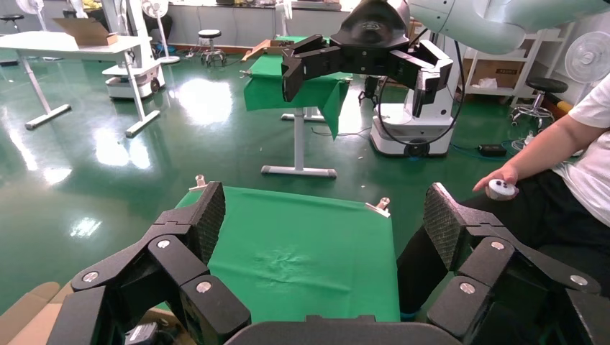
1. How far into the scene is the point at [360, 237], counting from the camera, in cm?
About 76.8 cm.
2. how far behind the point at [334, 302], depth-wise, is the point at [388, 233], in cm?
About 16.7 cm.
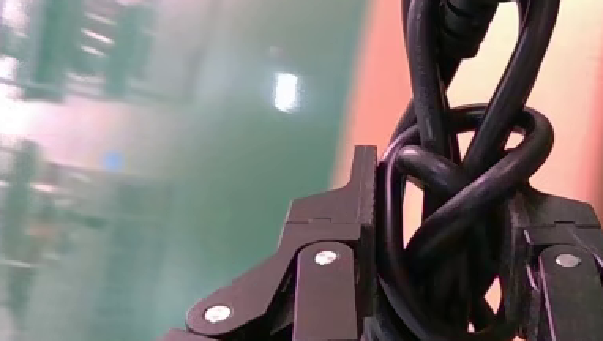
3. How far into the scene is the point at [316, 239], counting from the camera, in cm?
About 12.6 cm.
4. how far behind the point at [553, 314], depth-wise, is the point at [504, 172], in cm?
About 3.0 cm.
